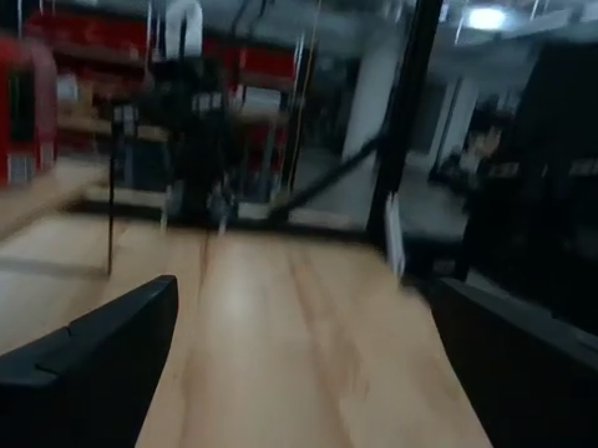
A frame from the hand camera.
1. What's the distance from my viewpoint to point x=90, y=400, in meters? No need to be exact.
0.06 meters or so.
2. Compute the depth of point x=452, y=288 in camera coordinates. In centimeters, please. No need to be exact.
That's 10 centimeters.
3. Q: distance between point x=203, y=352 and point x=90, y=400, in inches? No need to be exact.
~14 inches
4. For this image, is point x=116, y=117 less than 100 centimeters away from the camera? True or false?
true
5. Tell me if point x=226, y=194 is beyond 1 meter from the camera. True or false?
false
